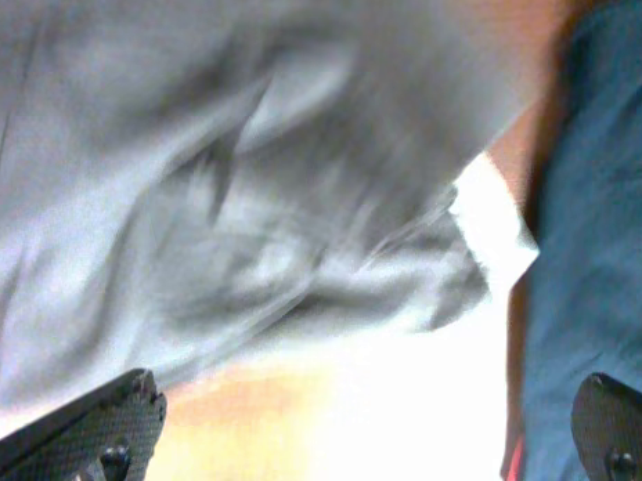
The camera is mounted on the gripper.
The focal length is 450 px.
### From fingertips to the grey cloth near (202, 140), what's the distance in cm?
Approximately 19.8 cm.

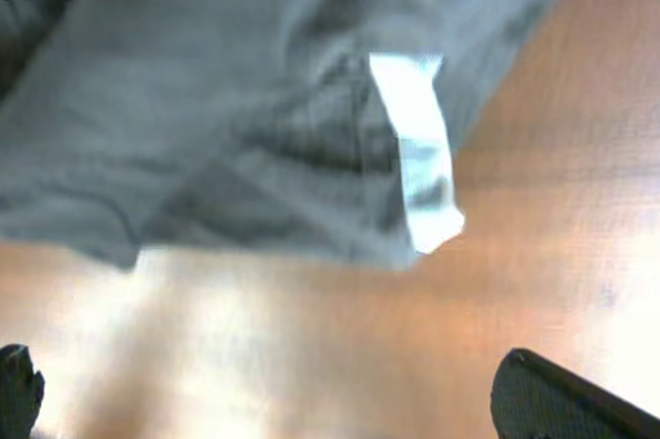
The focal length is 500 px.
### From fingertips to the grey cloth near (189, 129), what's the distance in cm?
Approximately 21.3 cm.

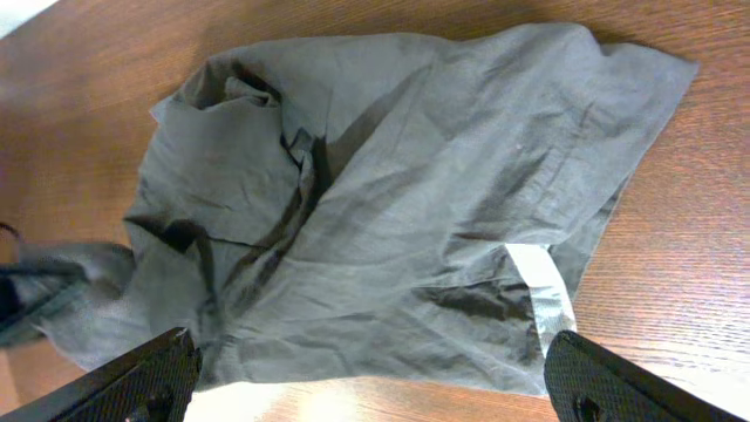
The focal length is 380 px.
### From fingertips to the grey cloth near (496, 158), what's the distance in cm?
Approximately 15.6 cm.

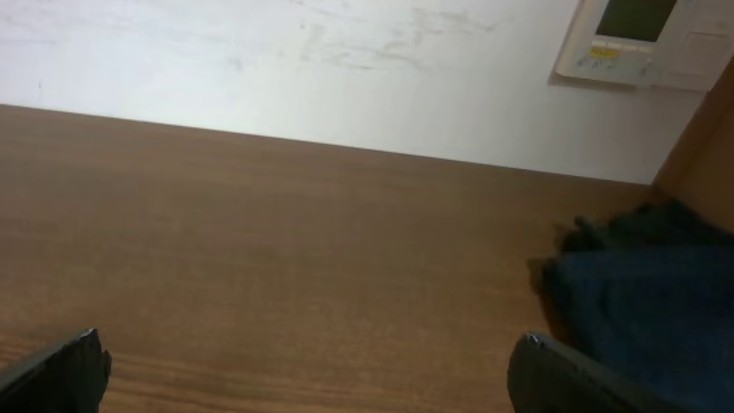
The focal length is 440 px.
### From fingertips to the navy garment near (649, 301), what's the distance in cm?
Approximately 39.5 cm.

